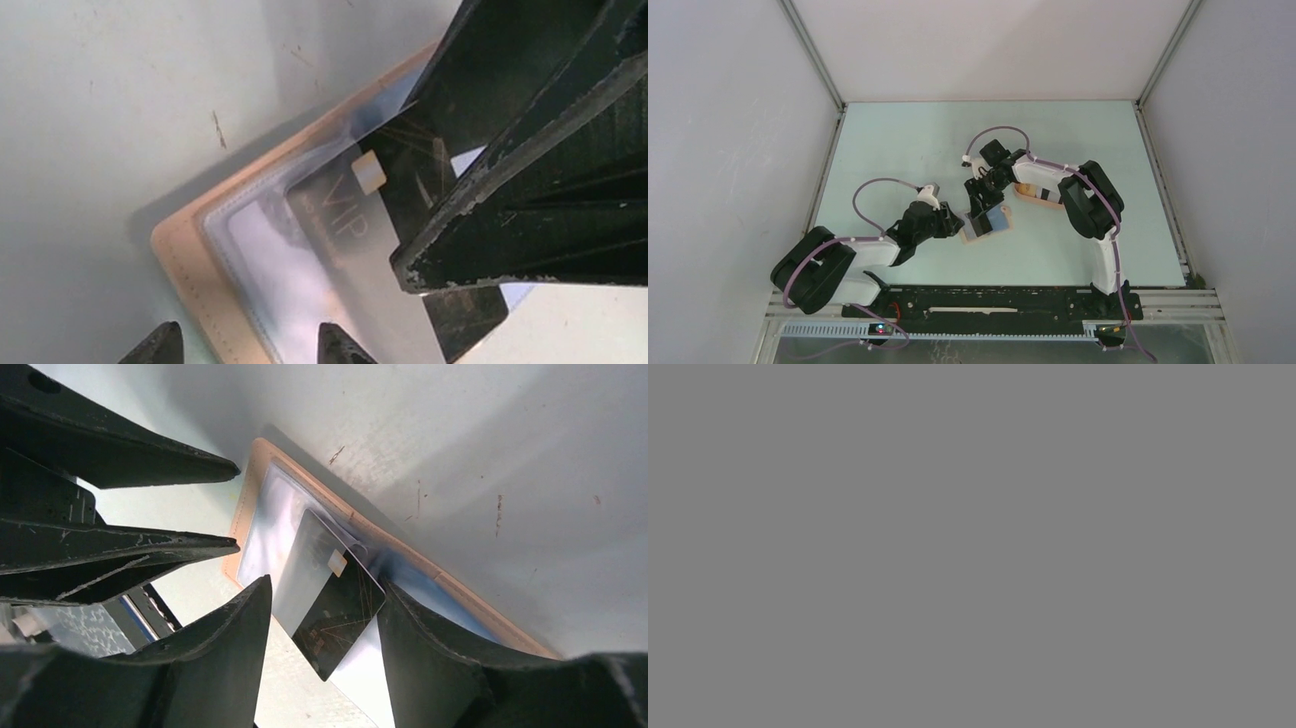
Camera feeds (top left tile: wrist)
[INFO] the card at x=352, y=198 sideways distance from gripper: right 3.1 centimetres
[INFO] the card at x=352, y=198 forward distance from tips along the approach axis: 4.5 centimetres
